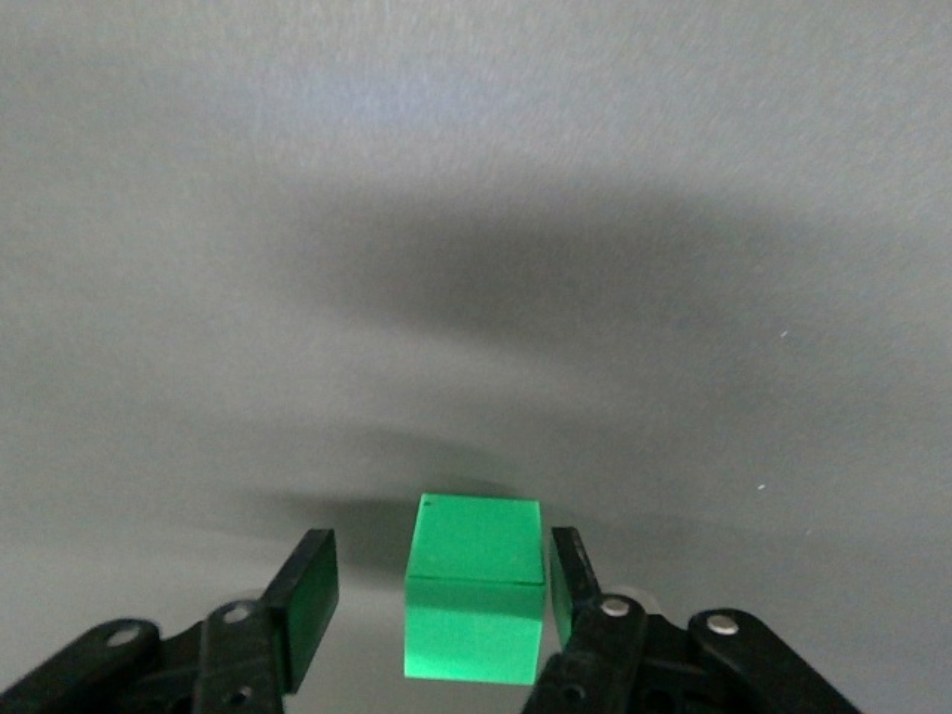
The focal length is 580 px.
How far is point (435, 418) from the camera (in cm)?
15.4
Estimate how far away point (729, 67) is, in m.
0.12
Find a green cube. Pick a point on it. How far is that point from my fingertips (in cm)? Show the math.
Where the fingertips would meet: pixel (444, 581), depth ≈ 16.4 cm
Green cube: pixel (473, 607), depth ≈ 13.5 cm
Ahead = object depth − fingertip depth = 13.5 − 16.4 = -2.9 cm
Right of the fingertips ≈ 0.9 cm
Down from the fingertips ≈ -0.5 cm
Distance = √(ahead² + right² + down²) = √((-2.9)² + 0.9² + (-0.5)²) = 3.1 cm
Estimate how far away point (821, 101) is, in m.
0.12
